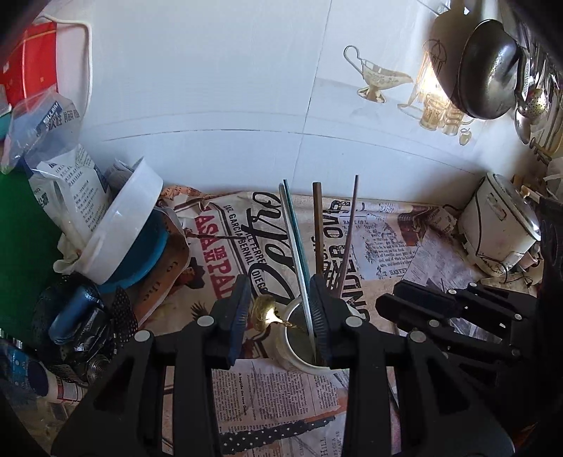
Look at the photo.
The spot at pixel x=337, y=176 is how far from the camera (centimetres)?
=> 38.8 centimetres
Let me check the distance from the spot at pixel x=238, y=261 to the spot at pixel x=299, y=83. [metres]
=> 0.287 metres
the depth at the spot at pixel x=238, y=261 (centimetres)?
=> 34.4 centimetres
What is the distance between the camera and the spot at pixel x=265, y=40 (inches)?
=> 7.9 inches
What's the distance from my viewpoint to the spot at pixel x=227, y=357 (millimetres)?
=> 64 millimetres
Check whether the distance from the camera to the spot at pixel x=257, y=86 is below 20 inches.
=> Yes
